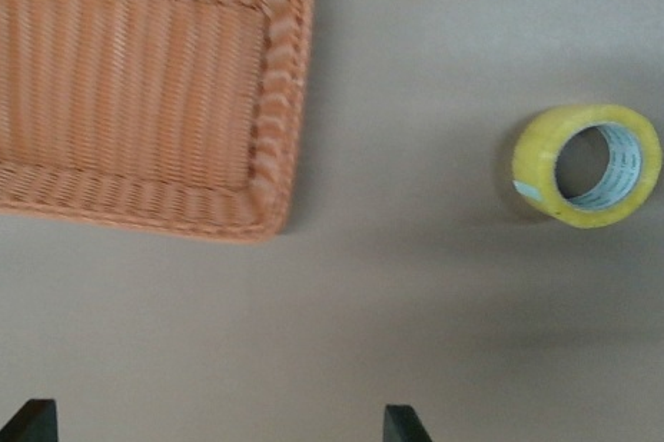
Operator: Looking at the gripper, is the tape at (538, 162) off to its left or its right?
Robot: Right
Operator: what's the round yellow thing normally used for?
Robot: Sealing boxes or sticking things together
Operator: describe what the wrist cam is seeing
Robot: A woven orange-brown basket sits partly in view at the top left, and a roll of yellow tape is on the right. Both are on a plain grey surface. Two dark gripper fingertips show at the bottom edge.
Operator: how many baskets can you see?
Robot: There is one basket, partly in view.
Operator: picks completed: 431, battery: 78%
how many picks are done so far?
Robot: 431 picks
